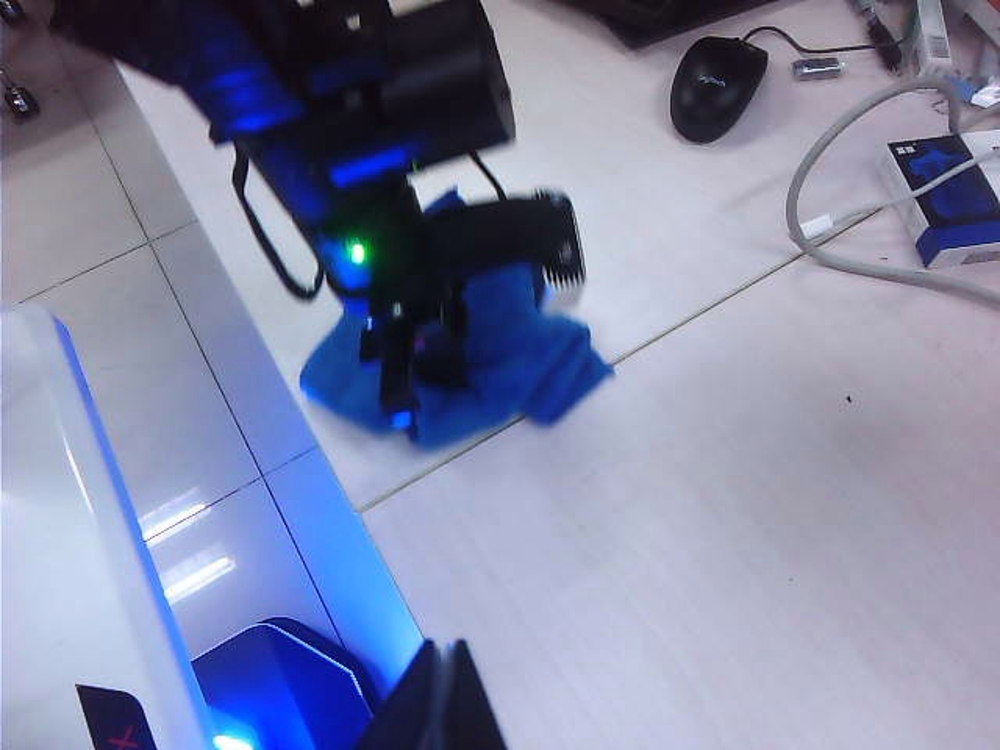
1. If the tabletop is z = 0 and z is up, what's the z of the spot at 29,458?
Approximately 3.4 centimeters.
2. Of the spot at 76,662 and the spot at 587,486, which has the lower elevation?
The spot at 587,486.
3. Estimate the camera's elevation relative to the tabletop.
Approximately 40.5 centimeters.
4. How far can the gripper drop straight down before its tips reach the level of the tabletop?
Approximately 30.4 centimeters.
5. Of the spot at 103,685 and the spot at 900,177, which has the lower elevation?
The spot at 900,177.
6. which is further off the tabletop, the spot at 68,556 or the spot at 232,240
The spot at 68,556.
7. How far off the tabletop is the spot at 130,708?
Approximately 4.3 centimeters.
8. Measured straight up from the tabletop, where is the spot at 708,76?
Approximately 3.1 centimeters.
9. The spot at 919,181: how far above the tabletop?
Approximately 2.2 centimeters.
